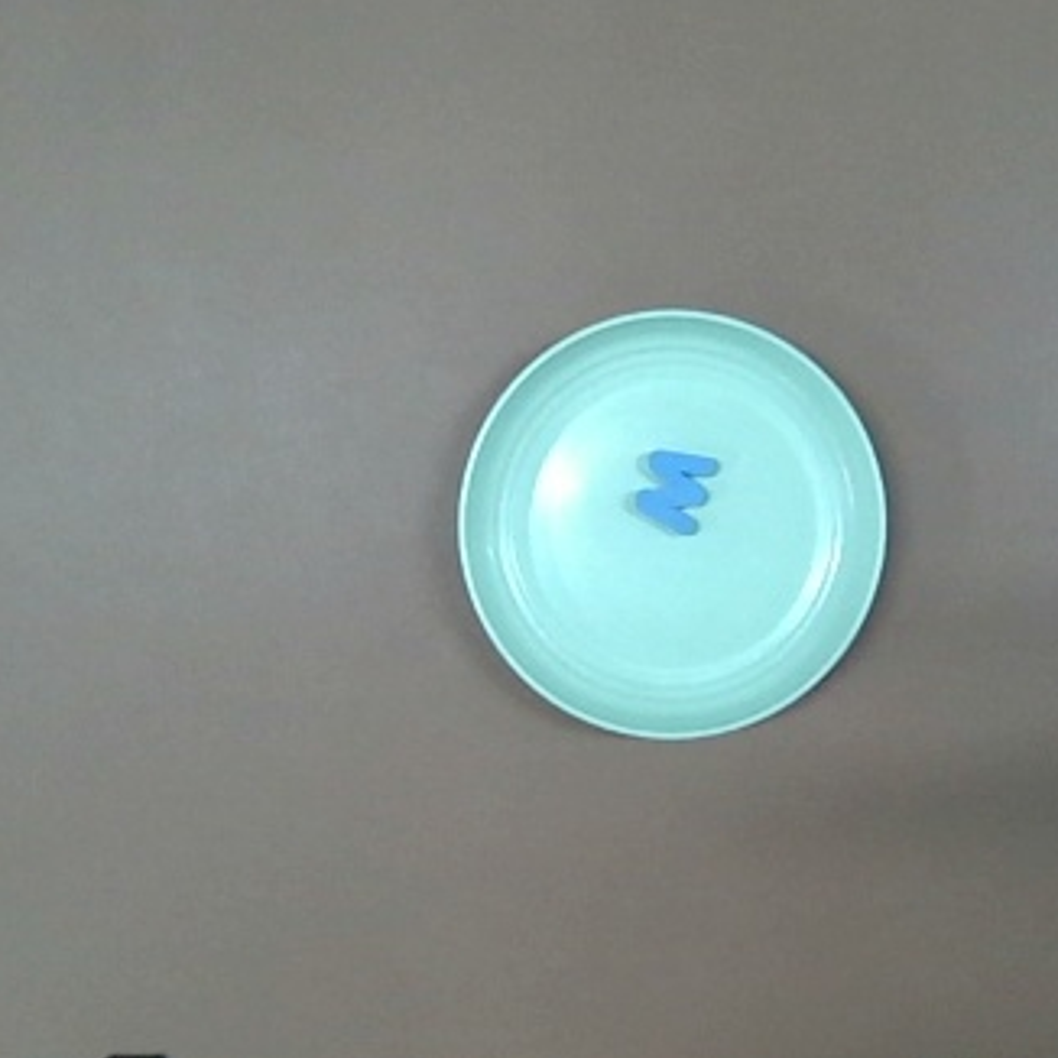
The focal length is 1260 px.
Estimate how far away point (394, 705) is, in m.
0.623
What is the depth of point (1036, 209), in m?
0.593
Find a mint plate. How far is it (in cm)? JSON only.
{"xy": [825, 595], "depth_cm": 60.2}
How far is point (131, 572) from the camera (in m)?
0.616
